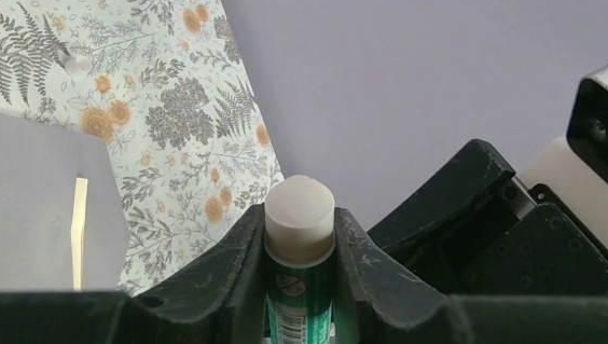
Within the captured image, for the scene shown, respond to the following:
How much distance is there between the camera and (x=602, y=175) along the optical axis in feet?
0.570

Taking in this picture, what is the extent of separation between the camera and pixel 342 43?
81.0cm

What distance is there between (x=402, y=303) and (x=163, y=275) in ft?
1.817

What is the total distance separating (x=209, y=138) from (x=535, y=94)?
1.697ft

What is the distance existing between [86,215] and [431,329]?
52.1 cm

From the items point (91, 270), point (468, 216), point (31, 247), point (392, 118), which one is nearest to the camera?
point (468, 216)

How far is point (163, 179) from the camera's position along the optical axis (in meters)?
0.614

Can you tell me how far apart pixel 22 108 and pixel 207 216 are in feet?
0.958

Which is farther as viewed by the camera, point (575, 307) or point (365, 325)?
point (365, 325)

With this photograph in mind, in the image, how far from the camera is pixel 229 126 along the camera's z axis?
0.773 meters

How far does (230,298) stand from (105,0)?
0.605 m

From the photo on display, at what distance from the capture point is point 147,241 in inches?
22.42

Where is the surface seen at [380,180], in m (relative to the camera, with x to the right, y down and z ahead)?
(0.143, 0.016, 0.874)

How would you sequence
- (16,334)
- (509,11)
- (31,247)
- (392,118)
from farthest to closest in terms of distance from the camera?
(392,118) → (509,11) → (31,247) → (16,334)

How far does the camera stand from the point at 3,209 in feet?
1.388

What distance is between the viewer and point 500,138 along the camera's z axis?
2.518 feet

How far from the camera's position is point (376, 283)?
3.34 inches

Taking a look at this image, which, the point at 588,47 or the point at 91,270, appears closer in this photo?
the point at 91,270

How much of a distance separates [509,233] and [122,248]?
0.459m

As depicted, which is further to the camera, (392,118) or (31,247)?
(392,118)

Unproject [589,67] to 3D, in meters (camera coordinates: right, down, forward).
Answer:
(0.429, -0.157, 0.684)

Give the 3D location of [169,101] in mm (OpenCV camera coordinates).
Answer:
(-190, -99, 654)

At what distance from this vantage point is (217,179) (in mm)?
718
